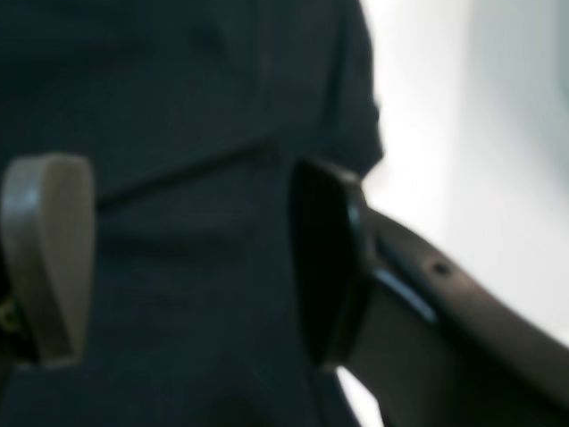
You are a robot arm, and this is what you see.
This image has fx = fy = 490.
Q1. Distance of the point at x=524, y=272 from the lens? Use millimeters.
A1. Approximately 294 millimeters

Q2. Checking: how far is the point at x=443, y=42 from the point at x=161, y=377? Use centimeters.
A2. Approximately 26.0 centimeters

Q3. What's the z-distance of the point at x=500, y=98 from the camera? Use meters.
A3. Approximately 0.329 meters

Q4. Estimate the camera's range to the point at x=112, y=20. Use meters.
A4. Approximately 0.244 meters

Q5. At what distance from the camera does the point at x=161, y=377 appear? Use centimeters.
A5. Approximately 20.1 centimeters

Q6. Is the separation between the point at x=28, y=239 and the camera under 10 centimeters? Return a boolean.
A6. True

